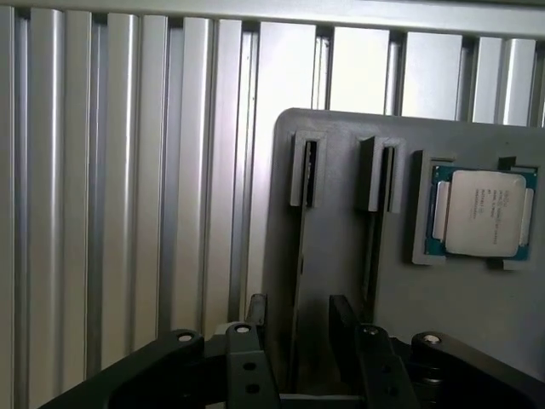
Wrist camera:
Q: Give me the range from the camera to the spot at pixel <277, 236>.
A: 180 millimetres
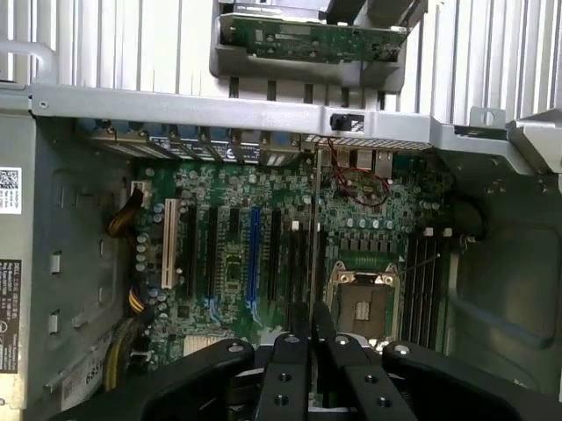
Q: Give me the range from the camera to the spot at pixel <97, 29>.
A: 345 millimetres
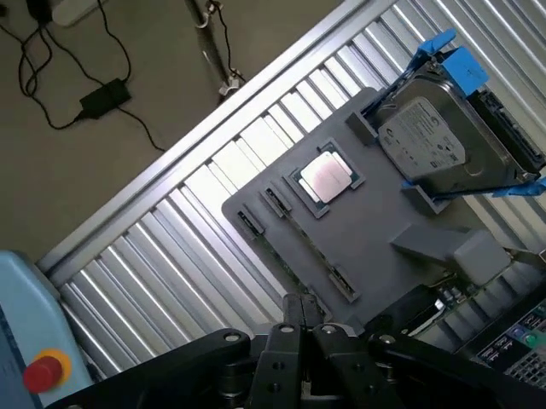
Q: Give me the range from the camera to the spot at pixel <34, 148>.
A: 1232 millimetres
